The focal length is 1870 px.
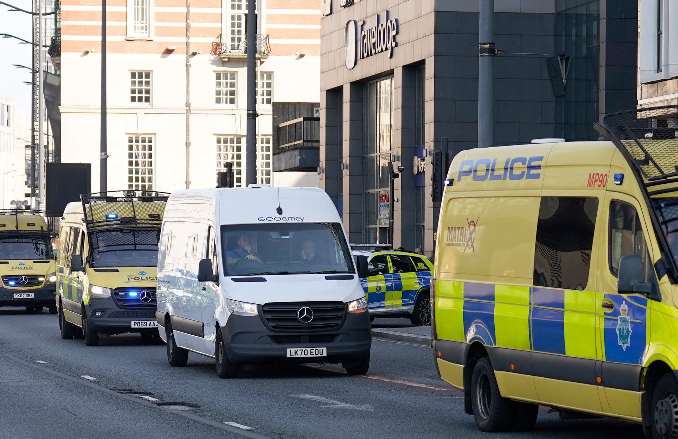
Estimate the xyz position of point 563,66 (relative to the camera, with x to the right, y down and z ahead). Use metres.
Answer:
(6.43, -4.38, 53.77)

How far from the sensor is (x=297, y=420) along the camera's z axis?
17.6m

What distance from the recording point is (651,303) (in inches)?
542

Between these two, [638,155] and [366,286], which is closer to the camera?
[638,155]

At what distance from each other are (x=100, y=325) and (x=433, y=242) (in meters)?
24.3

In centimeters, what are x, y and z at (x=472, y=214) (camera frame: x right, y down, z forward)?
(121, -4, 1696)

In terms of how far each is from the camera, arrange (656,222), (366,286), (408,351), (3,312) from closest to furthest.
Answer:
(656,222) → (408,351) → (366,286) → (3,312)

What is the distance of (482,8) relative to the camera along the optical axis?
27.2 metres

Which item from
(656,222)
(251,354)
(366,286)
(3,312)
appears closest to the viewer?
(656,222)

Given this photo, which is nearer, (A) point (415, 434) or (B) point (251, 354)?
(A) point (415, 434)

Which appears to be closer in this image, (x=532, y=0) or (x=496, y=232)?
(x=496, y=232)

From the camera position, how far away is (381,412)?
18.6m

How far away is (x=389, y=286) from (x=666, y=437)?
23.7 meters

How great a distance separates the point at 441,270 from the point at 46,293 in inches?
1276

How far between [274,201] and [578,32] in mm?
30225

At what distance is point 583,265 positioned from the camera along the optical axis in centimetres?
1477

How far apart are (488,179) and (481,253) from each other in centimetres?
68

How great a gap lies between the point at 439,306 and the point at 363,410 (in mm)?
1751

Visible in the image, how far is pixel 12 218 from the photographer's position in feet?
159

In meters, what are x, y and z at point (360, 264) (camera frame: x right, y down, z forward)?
(0.41, 0.87, 36.34)

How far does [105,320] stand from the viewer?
104ft

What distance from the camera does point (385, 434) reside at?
16.2 m

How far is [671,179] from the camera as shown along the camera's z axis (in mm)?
14188
